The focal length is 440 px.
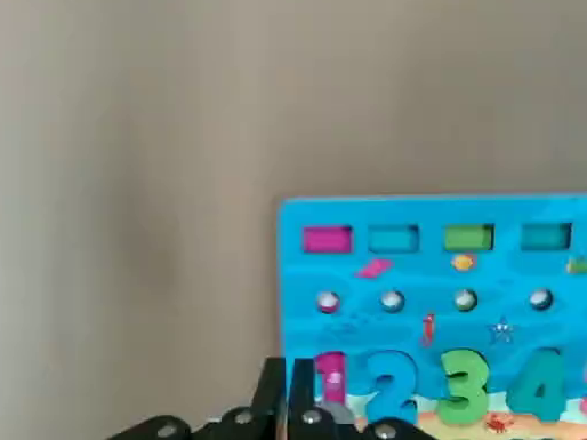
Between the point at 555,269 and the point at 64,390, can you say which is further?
the point at 64,390

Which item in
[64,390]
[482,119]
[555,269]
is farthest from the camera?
[64,390]

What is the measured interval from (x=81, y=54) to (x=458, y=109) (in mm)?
186

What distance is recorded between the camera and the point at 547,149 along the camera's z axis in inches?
8.46

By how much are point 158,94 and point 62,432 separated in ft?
0.642

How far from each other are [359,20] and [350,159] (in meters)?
0.066

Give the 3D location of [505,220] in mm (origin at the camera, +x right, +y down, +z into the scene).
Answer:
(96, 0, 196)

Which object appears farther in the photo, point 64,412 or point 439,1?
point 64,412

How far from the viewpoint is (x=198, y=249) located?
0.762 feet

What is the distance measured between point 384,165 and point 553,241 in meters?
0.086

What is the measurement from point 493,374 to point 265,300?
11.7 cm

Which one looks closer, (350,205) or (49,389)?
(350,205)

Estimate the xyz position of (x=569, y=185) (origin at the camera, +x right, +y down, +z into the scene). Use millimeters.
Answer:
(139, -17, 216)

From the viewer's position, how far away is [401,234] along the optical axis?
19.9cm

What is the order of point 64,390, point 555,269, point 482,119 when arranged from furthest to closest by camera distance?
point 64,390 → point 482,119 → point 555,269

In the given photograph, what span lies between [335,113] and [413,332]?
111mm

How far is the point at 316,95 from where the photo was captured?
0.715 feet

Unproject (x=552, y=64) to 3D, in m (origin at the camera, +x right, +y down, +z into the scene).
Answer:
(0.125, -0.075, 0.209)

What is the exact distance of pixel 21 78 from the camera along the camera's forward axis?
0.226m

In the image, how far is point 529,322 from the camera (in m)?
0.196

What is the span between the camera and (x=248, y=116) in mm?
221

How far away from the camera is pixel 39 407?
250 mm

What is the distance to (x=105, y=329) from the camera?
24.2 centimetres
